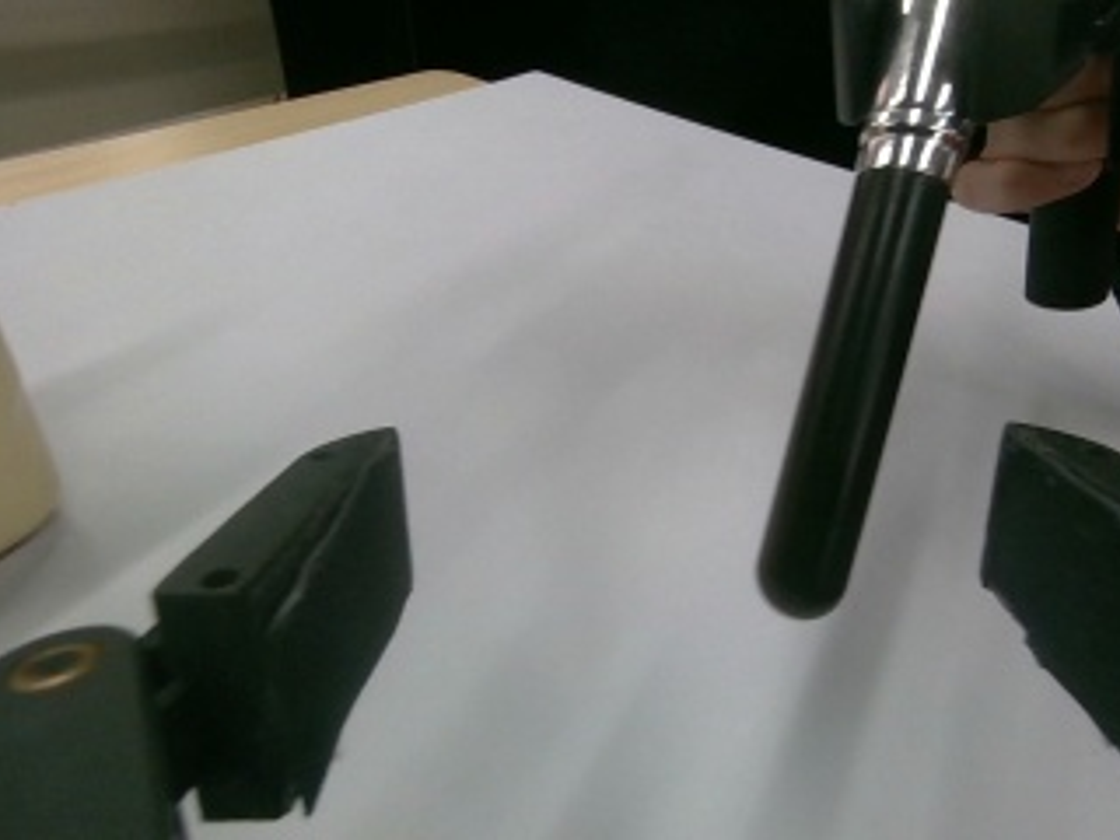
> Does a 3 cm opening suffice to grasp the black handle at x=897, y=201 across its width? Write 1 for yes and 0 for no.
1
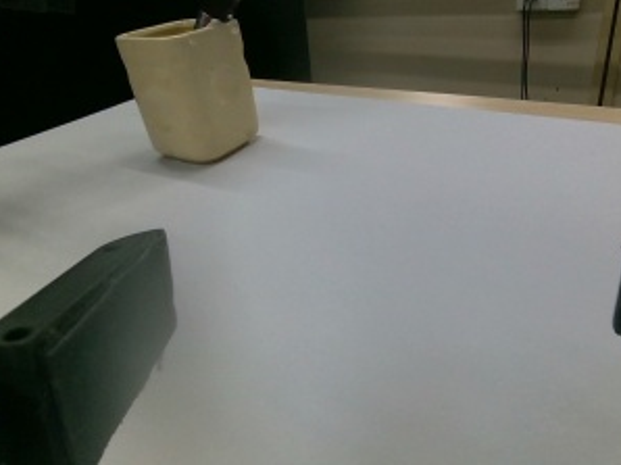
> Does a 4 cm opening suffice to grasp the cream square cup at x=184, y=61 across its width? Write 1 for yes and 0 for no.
0
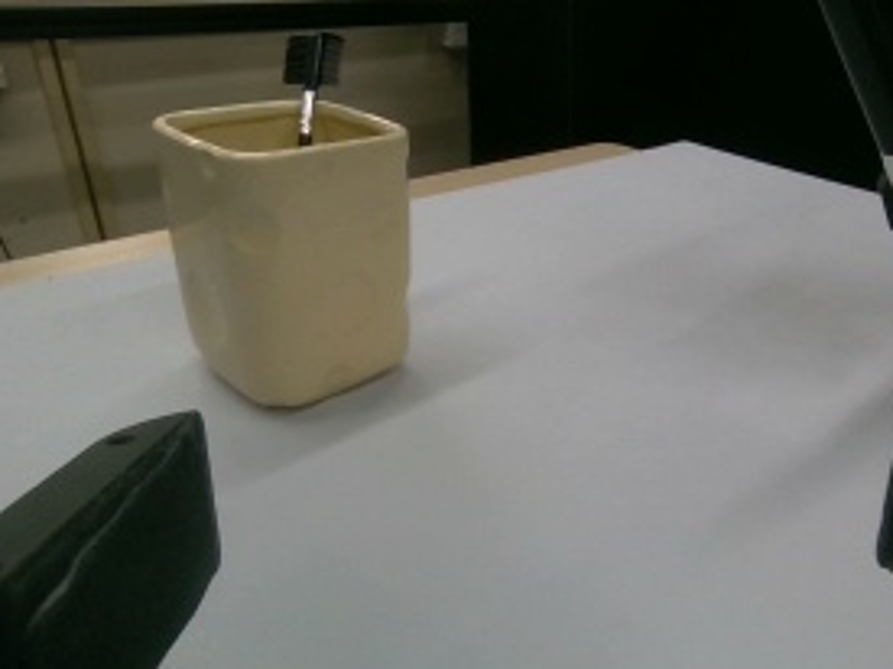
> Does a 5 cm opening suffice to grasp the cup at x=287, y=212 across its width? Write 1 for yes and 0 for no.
0
